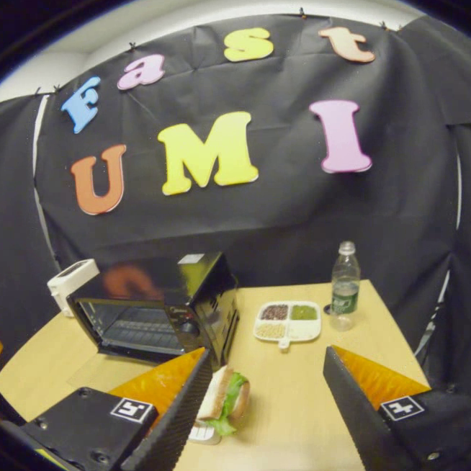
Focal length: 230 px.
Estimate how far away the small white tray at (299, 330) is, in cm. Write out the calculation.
True size ≈ 16.1 cm
Opposite edges: (253, 326), (320, 326)
Size in pixels = 320 - 253 = 67 px
Depth = focal length × true size / size in pixels = 230 × 16.1 / 67 = 55.3 cm
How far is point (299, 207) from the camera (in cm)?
74.0
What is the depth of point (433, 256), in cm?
73.3
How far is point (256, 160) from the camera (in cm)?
69.8
